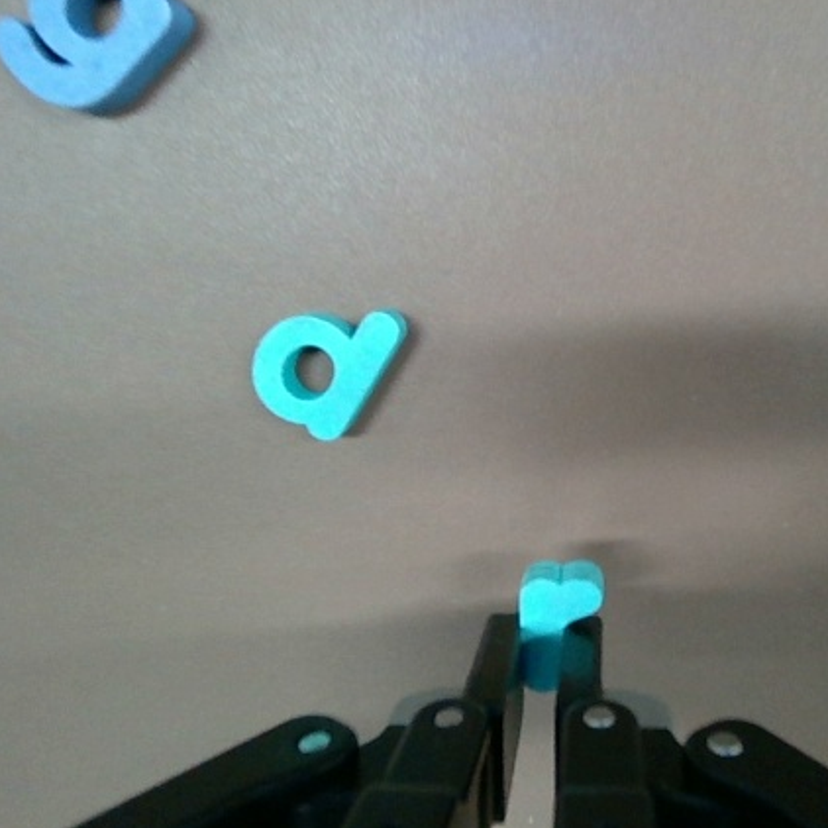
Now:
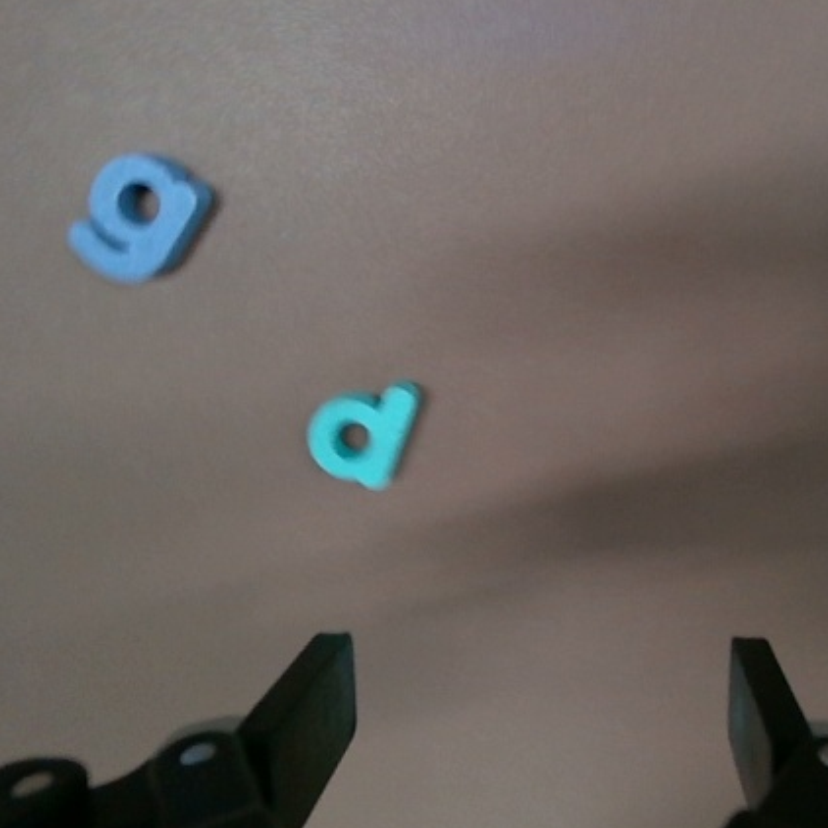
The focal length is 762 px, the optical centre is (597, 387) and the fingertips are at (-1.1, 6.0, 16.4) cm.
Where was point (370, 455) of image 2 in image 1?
[329, 398]
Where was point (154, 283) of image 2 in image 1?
[94, 118]
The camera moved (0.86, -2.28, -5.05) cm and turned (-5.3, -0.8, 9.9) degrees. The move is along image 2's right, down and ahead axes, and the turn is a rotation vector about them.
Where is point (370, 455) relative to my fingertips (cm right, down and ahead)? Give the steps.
Match in image 1: (329, 398)
Lens distortion: small
Without the rotation = (329, 398) rotated by (5.3, 0.8, -9.9) degrees = (341, 373)
Parallax in y = 373 - 455 = -82 px
Pixels from centre = 373 - 387 = -14 px
Depth = (focal length * move down - pixels from centre * move ahead) / parallax = (762 * (-2.28) - (-14) * (-5.05)) / (-82) = (-1737.36 - 70.7) / (-82) = -1808.06 / (-82) = 22.0 cm
Right of the camera = (x - centre x) * depth / focal length = (370 - 597) * 22.0 / 762 = -6.6 cm
Down from the camera = (y - centre y) * depth / focal length = (455 - 387) * 22.0 / 762 = 2.0 cm
From the fingertips = (right, down, depth) - fingertips = (-6.6, 2.0, 22.0) - (-1.1, 6.0, 16.4) = (-5.5, -4.0, 5.6) cm
Between the fingers? no
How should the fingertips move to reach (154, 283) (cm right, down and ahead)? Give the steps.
Match in image 1: (94, 118)
Lens distortion: small
Without the rotation = (94, 118) rotated by (5.3, 0.8, -9.9) degrees = (48, 133)
Parallax in y = 133 - 283 = -150 px
Pixels from centre = 133 - 387 = -254 px
Depth = (focal length * move down - pixels from centre * move ahead) / parallax = (762 * (-2.28) - (-254) * (-5.05)) / (-150) = (-1737.36 - 1282.7) / (-150) = -3020.06 / (-150) = 20.1 cm
Right of the camera = (x - centre x) * depth / focal length = (154 - 597) * 20.1 / 762 = -11.7 cm
Down from the camera = (y - centre y) * depth / focal length = (283 - 387) * 20.1 / 762 = -2.7 cm
From the fingertips = (right, down, depth) - fingertips = (-11.7, -2.7, 20.1) - (-1.1, 6.0, 16.4) = (-10.6, -8.7, 3.7) cm
Between the fingers? no
